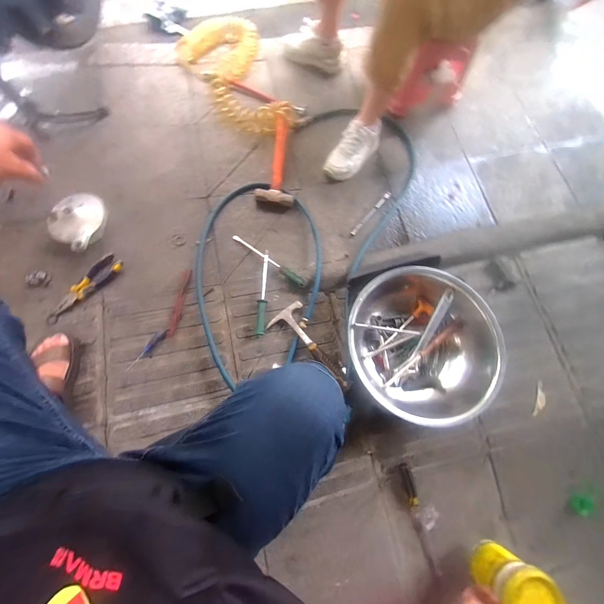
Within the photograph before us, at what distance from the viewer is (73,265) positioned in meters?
0.709

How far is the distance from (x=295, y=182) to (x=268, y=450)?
83.3 cm

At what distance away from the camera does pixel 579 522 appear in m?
0.688

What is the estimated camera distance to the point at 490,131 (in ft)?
3.162

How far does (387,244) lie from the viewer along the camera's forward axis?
85.3cm

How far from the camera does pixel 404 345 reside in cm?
75.2

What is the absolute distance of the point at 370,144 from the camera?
87.9cm

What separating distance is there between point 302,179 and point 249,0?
0.938 meters

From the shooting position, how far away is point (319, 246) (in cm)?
81.7

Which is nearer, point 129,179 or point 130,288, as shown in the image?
point 130,288

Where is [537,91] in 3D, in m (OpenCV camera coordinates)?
(0.885, -0.792, 1.013)

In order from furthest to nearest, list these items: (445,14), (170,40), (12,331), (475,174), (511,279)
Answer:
1. (170,40)
2. (475,174)
3. (511,279)
4. (445,14)
5. (12,331)

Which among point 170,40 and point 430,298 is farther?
point 170,40

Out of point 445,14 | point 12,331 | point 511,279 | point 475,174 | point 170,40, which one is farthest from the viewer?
point 170,40

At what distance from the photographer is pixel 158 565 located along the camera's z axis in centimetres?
19.9

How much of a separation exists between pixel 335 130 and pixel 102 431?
43.47 inches

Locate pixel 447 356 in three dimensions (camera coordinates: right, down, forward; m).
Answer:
(0.395, 0.147, 0.732)

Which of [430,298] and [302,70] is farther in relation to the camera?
[302,70]

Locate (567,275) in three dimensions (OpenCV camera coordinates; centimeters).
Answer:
(77.4, -7.7, 78.7)

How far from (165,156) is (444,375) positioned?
1.069 m

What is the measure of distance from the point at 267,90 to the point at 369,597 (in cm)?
155.7

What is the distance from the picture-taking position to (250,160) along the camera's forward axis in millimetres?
893

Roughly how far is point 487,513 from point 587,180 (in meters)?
1.047
